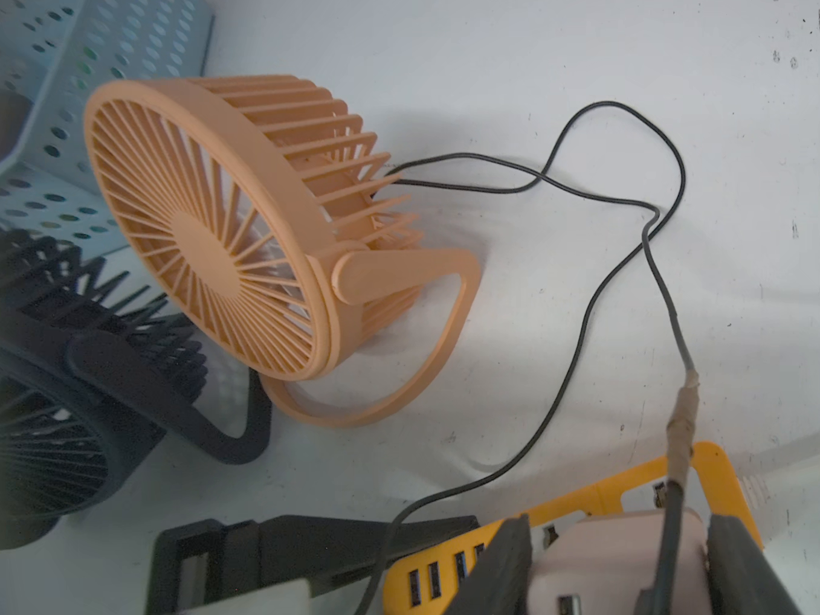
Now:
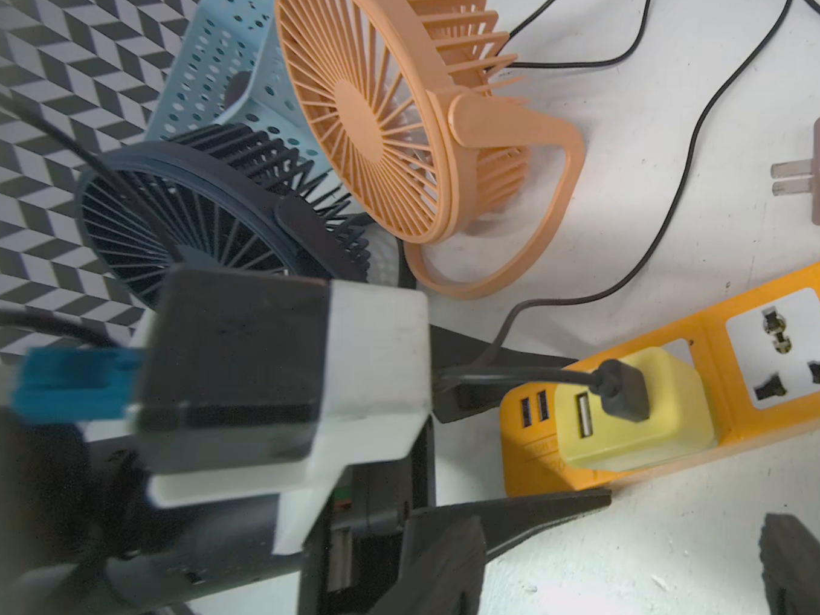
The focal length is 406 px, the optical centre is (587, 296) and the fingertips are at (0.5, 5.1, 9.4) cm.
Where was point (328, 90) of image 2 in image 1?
[162, 222]
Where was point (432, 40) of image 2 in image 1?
[299, 173]
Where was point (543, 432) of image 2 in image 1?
[433, 614]
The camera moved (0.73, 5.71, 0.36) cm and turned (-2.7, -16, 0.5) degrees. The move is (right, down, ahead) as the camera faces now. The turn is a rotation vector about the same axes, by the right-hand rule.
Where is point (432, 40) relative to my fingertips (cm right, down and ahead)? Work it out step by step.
In image 1: (299, 173)
Lens distortion: small
Corrected for the turn = (299, 173) rotated by (2.7, 16, -0.5) degrees = (441, 172)
Parallax in y = 172 - 40 = 132 px
Pixels from centre = 172 - 296 = -124 px
Depth = (focal length · move down - pixels from centre · move ahead) / parallax = (406 · 5.71 - (-124) · 0.36) / 132 = (2318.26 - (-44.64)) / 132 = 2362.9 / 132 = 17.9 cm
Right of the camera ≈ -6.9 cm
Down from the camera ≈ -10.6 cm
From the fingertips = (right, down, depth) - fingertips = (-6.9, -10.6, 17.9) - (0.5, 5.1, 9.4) = (-7.4, -15.7, 8.5) cm
Between the fingers? no
